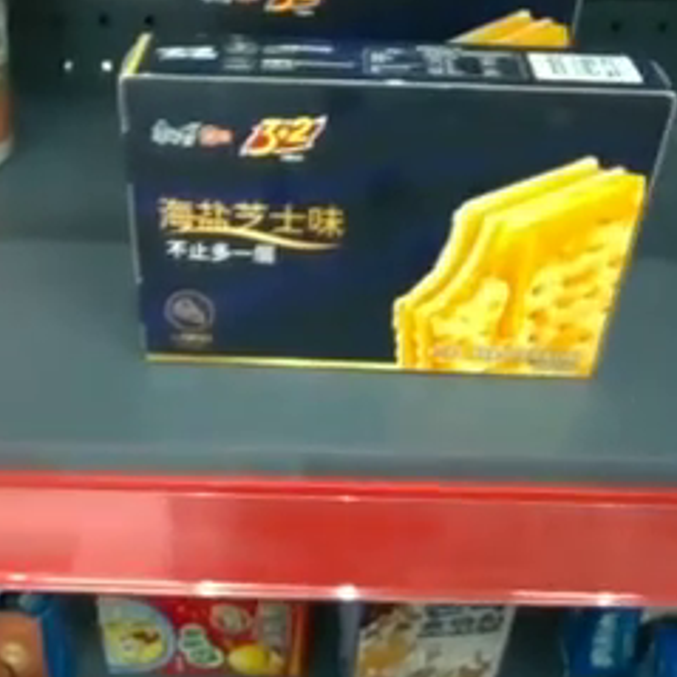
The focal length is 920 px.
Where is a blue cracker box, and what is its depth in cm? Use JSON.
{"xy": [386, 191], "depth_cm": 25.9}
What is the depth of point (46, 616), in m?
0.592
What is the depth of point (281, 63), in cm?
25.0
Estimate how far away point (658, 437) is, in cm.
27.5
